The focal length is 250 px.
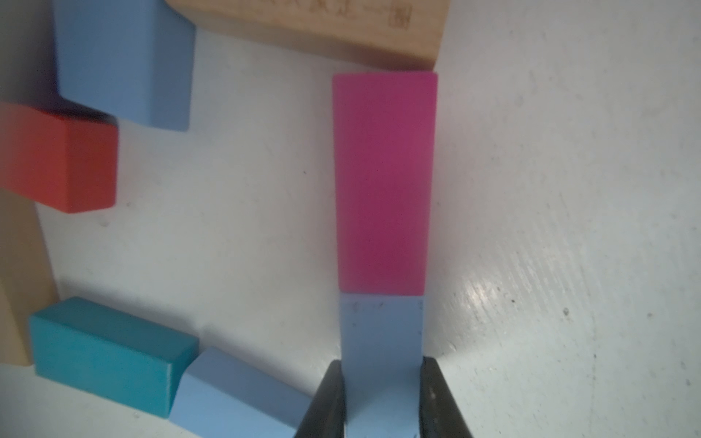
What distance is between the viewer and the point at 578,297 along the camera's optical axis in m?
0.085

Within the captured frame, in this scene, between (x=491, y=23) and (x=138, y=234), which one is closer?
(x=491, y=23)

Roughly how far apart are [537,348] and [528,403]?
2.4 centimetres

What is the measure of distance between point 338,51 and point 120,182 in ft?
0.297

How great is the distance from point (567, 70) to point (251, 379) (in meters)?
0.146

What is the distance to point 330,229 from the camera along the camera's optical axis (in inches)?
3.43

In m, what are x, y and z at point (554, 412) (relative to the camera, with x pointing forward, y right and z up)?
(0.097, 0.079, -0.070)

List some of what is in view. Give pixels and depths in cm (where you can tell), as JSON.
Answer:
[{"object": "light blue block", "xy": [380, 333], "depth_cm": 7.7}, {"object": "magenta block", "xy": [382, 181]}]

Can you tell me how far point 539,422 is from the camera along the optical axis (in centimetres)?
9.9

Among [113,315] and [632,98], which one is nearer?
[632,98]

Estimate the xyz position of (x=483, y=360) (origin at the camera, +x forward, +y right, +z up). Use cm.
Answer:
(9.4, 5.0, -4.9)

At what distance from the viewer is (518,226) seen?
81 millimetres

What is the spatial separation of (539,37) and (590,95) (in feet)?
0.070

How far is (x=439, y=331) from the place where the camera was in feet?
0.307

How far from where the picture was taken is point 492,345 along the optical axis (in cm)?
9.2

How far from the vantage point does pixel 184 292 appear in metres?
0.100

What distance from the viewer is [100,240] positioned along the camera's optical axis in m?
0.097
